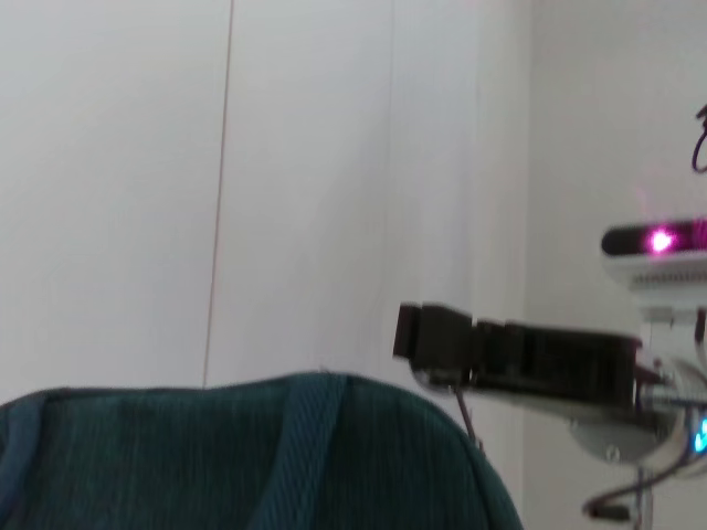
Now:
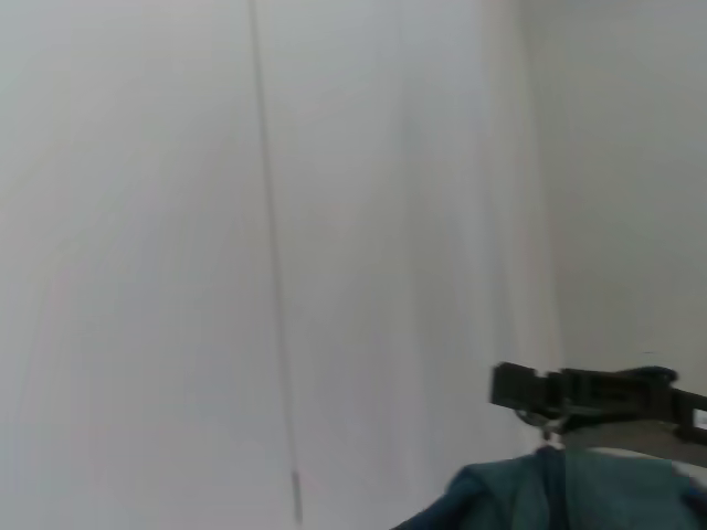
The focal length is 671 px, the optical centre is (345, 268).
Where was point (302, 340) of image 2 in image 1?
[232, 299]
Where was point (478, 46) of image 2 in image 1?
[472, 59]
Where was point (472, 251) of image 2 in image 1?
[434, 252]
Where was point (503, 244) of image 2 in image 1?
[470, 253]
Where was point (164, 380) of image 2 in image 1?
[78, 306]
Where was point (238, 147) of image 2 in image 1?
[191, 106]
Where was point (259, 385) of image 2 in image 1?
[179, 332]
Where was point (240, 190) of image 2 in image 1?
[187, 146]
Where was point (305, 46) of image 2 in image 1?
[279, 26]
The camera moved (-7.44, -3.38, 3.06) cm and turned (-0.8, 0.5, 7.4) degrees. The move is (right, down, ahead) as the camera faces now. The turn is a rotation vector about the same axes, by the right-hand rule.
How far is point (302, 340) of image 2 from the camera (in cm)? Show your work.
Match in image 1: (232, 299)
Lens distortion: small
Corrected for the turn = (232, 299) rotated by (0.8, -0.5, -7.4) degrees = (230, 304)
Disparity in x = 230 - 302 = -72 px
Pixels from centre = 230 - 345 = -115 px
Depth = (focal length * move right - pixels from centre * move ahead) / disparity = (671 * (-7.44) - (-115) * 3.06) / (-72) = (-4992.24 - (-351.9)) / (-72) = -4640.34 / (-72) = 64.4 cm
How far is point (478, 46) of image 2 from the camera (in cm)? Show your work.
Match in image 1: (472, 59)
Lens distortion: small
Corrected for the turn = (472, 59) rotated by (0.8, -0.5, -7.4) degrees = (438, 35)
Disparity in x = 438 - 478 = -40 px
Pixels from centre = 438 - 345 = 93 px
Depth = (focal length * move right - pixels from centre * move ahead) / disparity = (671 * (-7.44) - 93 * 3.06) / (-40) = (-4992.24 - 284.58) / (-40) = -5276.82 / (-40) = 131.9 cm
